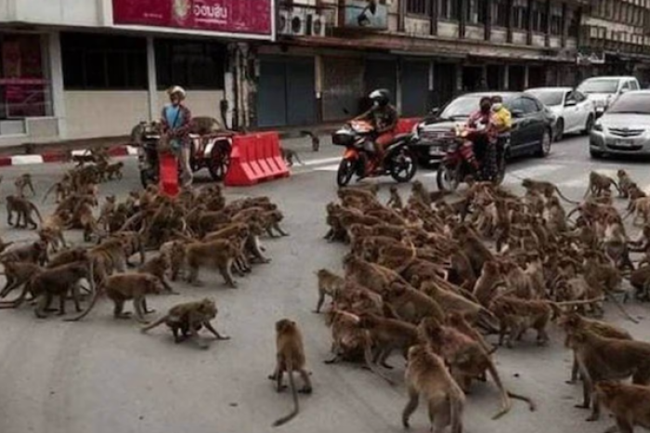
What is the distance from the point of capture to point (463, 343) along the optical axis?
17.1 ft

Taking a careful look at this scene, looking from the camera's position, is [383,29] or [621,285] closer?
[621,285]

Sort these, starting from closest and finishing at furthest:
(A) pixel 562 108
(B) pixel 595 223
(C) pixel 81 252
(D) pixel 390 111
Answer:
(C) pixel 81 252, (B) pixel 595 223, (D) pixel 390 111, (A) pixel 562 108

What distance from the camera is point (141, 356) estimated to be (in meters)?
6.27

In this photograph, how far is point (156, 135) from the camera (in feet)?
47.2

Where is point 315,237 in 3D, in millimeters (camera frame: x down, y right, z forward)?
(285, -133, 10875)

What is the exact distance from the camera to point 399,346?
5723mm

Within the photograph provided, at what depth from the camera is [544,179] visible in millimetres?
16531

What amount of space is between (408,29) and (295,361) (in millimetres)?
35191

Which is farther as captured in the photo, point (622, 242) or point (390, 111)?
point (390, 111)

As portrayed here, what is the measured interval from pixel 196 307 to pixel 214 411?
1359 mm

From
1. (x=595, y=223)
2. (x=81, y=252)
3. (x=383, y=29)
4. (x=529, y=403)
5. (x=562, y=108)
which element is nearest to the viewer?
(x=529, y=403)

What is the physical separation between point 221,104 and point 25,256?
20510 mm

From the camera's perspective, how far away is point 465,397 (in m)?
5.35

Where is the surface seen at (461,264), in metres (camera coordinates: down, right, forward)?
(0.45, 1.28, 7.50)

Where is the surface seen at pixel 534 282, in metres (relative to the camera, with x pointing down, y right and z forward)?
(0.57, 1.83, 6.97)

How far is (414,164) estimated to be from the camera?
633 inches

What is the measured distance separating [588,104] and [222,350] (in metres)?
23.1

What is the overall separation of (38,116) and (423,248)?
1689 cm

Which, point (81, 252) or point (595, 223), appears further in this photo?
point (595, 223)

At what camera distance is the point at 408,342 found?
223 inches

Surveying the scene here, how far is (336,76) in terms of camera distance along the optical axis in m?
34.0

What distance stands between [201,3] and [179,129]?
12306 millimetres
